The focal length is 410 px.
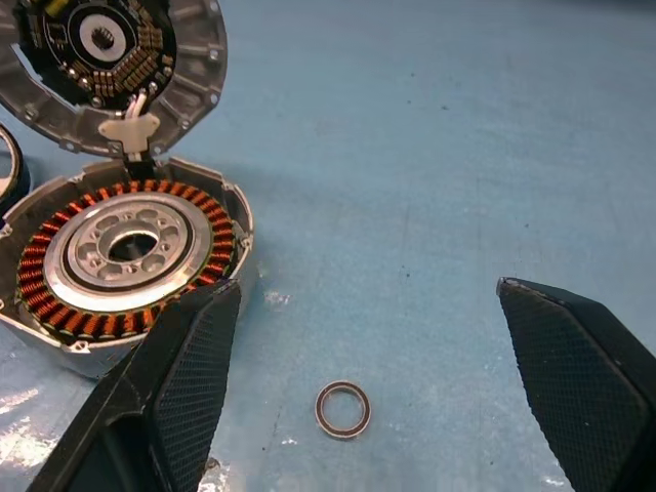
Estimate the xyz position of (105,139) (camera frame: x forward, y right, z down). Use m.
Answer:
(0.175, -0.095, -0.047)

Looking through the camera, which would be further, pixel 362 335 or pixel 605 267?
pixel 605 267

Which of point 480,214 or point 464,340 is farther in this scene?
point 480,214

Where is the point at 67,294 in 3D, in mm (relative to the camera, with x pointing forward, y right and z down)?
(147, -94, 18)

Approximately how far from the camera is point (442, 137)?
27.6cm

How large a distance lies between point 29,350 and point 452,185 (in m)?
0.228

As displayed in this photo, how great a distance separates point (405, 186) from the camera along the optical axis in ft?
0.787

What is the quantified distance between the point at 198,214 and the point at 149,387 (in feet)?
0.388

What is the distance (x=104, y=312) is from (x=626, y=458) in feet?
0.492

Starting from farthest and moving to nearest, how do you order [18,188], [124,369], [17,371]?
[18,188] → [17,371] → [124,369]

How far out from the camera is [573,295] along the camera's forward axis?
0.276 feet

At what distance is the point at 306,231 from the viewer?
214 millimetres

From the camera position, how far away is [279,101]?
294mm

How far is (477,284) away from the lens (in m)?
0.193

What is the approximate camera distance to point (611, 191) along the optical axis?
246 mm

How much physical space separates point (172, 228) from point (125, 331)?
0.046 meters

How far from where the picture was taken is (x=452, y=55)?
1.199ft
